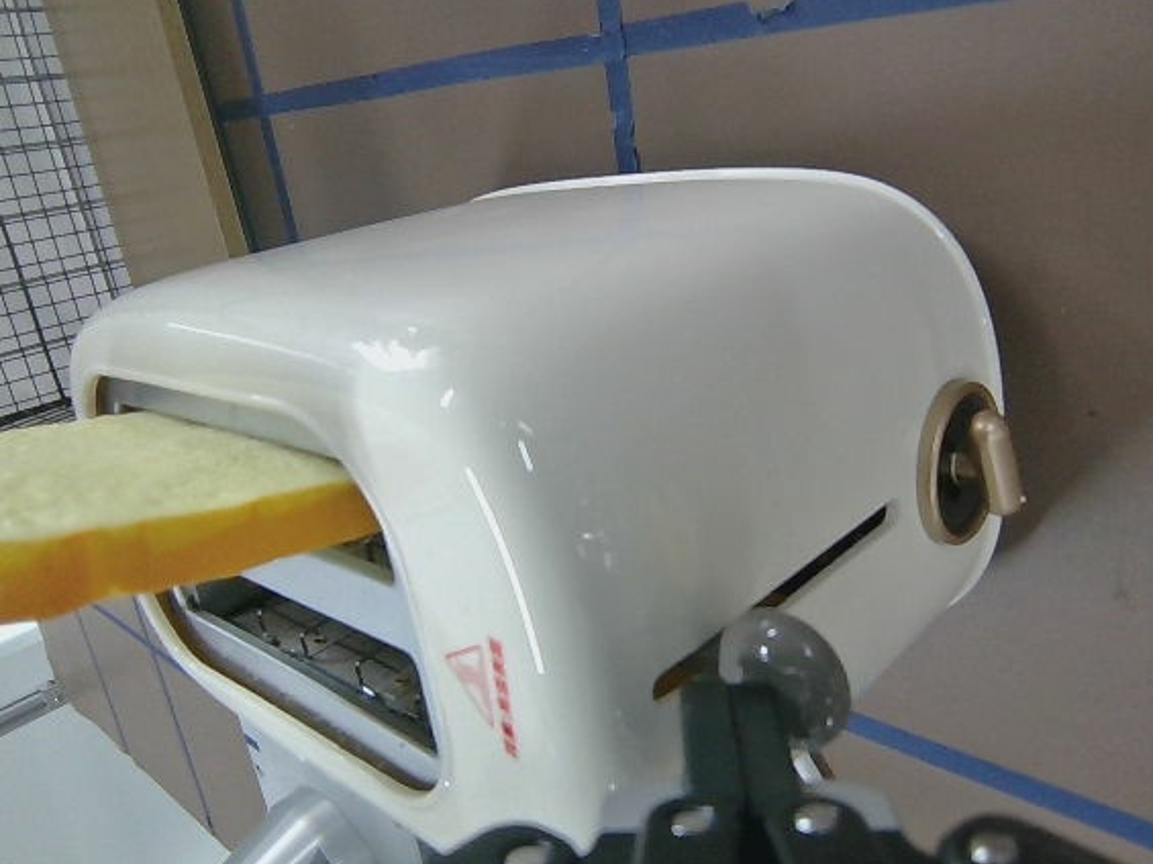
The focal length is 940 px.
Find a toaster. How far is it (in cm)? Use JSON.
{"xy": [627, 409], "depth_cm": 16.2}
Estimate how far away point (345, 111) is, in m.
0.42
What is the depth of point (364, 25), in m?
0.39
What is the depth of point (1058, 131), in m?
0.23
